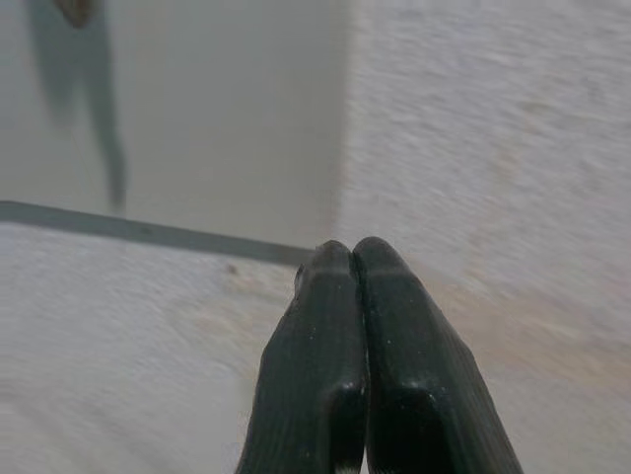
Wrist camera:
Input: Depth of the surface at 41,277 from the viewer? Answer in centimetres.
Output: 15.8 cm.
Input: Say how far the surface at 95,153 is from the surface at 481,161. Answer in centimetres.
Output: 11.1 cm.
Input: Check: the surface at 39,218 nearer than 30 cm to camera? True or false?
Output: True.
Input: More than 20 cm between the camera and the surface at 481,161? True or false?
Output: False.
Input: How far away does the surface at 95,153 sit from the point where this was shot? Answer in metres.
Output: 0.121 m.
